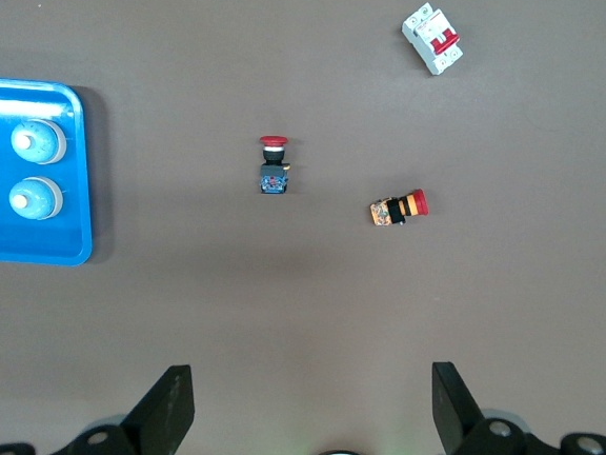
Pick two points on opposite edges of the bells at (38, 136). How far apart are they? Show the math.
Real size ~ 6.0 cm
Edge pixels: (38, 120), (38, 163)
Apparent size = 163 - 120 = 43 px
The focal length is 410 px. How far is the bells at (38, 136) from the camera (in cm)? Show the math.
Distance from the camera = focal length * real size / apparent size = 410 * 6.0 / 43 = 57.2 cm
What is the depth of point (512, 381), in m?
0.65
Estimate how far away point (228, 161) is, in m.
0.59
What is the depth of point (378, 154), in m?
0.58
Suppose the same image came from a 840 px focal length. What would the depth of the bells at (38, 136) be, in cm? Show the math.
Distance from the camera = focal length * real size / apparent size = 840 * 6.0 / 43 = 117.2 cm
